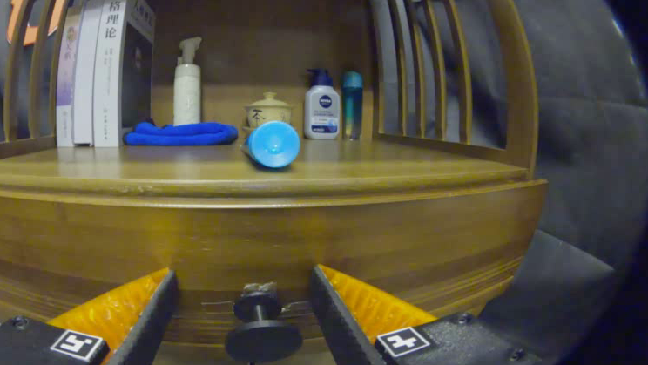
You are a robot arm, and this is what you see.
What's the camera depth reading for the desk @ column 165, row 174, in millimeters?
138
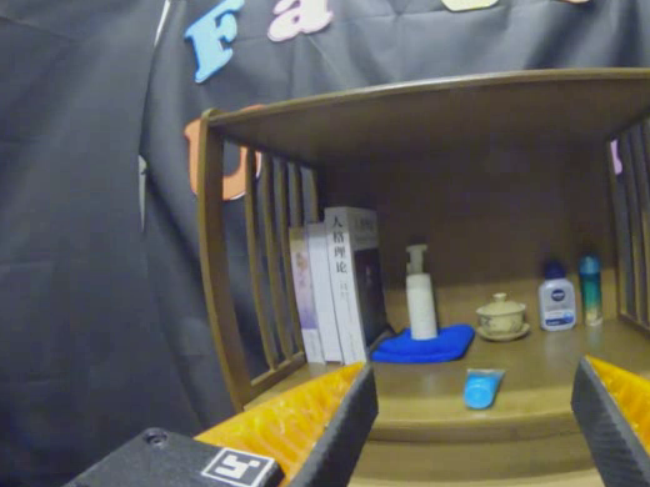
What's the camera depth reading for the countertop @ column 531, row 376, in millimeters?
427
